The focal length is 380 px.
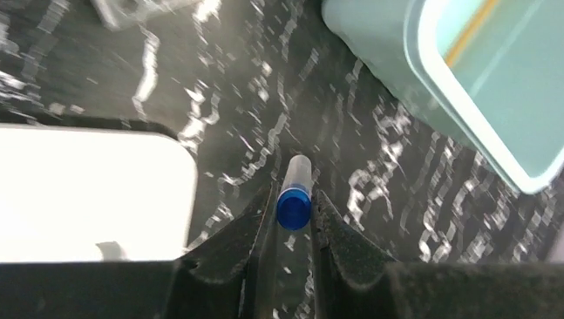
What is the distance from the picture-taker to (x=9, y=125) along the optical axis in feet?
0.801

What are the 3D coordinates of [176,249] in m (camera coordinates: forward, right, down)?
(0.327, -0.090, 0.077)

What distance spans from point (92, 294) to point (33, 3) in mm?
264

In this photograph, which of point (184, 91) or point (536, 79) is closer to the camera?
point (184, 91)

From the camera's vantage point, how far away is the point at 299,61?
1.060ft

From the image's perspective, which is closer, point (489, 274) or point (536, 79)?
point (489, 274)

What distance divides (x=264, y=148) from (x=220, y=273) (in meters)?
0.272

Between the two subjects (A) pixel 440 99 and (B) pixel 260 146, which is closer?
(A) pixel 440 99

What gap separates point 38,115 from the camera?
25.6 cm

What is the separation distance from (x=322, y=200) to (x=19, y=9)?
22.7 cm

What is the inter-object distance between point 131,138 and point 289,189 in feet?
0.603

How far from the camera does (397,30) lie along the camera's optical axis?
0.690ft

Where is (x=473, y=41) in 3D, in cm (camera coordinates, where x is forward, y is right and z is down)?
(38.8, 20.5, -12.6)

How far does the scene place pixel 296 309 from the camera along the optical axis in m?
0.441

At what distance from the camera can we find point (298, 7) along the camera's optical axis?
0.304 meters

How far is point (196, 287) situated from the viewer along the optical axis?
0.043 metres

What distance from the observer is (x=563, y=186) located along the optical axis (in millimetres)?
624
